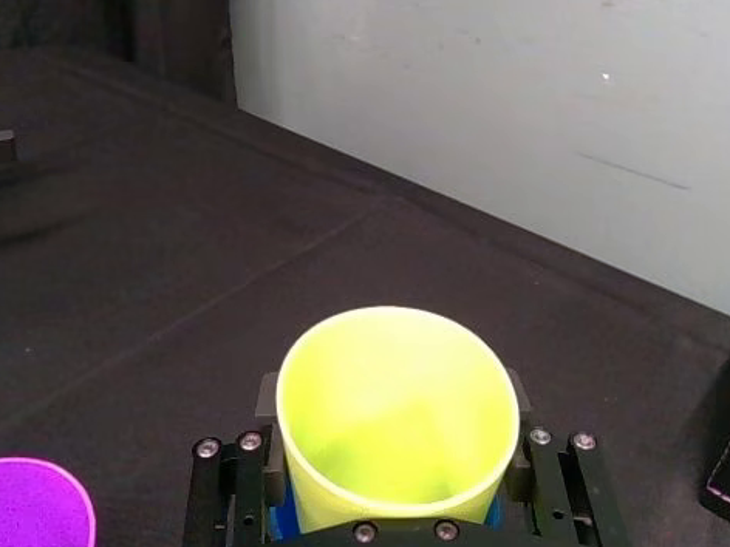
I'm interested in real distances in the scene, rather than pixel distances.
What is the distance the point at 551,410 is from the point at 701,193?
406mm

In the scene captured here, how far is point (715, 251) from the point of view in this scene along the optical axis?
61.6 cm

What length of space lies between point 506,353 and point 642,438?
78 mm

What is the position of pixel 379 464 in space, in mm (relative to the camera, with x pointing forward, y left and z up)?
(192, -4, -59)

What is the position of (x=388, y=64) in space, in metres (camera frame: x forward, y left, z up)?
(0.800, -0.032, 0.280)

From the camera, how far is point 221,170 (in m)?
0.502

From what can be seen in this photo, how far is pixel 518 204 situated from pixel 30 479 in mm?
660

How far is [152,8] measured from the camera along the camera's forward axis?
2.751ft

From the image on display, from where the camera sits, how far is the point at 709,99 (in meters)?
0.560

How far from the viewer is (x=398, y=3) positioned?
29.54 inches

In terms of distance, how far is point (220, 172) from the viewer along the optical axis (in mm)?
502

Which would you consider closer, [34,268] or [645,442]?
[645,442]

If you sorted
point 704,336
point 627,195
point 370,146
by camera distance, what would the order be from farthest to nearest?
point 370,146 > point 627,195 > point 704,336

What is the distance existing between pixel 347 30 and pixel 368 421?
74.7cm

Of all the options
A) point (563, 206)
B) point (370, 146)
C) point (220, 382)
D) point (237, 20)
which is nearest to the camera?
point (220, 382)

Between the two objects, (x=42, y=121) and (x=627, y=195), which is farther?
(x=627, y=195)

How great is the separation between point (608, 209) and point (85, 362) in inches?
22.06

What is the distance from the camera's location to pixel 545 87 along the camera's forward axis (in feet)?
2.181

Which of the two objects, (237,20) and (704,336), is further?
(237,20)

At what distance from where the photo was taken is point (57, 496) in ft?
0.584

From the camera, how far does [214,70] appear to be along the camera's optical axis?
821mm

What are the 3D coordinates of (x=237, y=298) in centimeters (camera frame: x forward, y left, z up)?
(36.8, 7.7, -1.5)

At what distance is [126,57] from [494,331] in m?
0.738
